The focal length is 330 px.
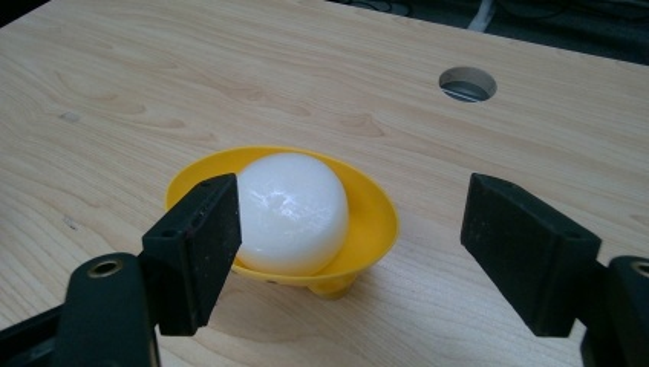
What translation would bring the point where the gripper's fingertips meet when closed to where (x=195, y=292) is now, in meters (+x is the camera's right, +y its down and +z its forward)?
(-0.036, 0.017, -0.042)

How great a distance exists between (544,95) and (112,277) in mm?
335

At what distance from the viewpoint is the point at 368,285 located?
0.202 meters

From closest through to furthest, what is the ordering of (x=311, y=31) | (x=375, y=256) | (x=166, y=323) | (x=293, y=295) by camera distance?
(x=166, y=323) → (x=375, y=256) → (x=293, y=295) → (x=311, y=31)

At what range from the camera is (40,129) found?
30.7 centimetres

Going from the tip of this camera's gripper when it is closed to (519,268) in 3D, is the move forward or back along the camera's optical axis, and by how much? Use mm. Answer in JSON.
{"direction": "back", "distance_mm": 36}

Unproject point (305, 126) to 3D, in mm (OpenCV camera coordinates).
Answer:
(-16, -49, 284)

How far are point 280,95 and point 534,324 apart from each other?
0.907 feet

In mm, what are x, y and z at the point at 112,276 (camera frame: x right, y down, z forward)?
(-39, 17, 61)

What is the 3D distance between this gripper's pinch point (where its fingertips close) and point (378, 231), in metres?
0.066

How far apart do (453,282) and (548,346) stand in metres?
0.055

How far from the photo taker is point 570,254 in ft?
0.216

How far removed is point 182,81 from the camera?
0.332m

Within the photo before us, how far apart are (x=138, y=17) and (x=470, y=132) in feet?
1.355

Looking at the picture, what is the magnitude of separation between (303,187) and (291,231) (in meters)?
0.024

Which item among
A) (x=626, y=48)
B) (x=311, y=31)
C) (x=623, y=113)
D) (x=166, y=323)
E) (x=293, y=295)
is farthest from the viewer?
(x=626, y=48)

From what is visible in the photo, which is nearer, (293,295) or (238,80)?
(293,295)

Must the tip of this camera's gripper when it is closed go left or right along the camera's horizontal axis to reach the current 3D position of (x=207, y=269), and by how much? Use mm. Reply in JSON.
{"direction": "left", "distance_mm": 35}

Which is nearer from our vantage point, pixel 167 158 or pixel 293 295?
pixel 293 295

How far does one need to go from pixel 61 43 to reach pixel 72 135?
0.173 metres

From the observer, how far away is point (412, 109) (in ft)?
0.942

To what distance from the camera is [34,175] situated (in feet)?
0.904

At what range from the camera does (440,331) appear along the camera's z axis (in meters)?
0.184

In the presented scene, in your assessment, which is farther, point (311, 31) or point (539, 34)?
point (539, 34)

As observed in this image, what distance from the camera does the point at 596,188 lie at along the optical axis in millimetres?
231

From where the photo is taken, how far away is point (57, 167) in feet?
0.911

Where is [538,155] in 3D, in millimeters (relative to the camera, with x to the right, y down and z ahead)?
(162, -21, 250)
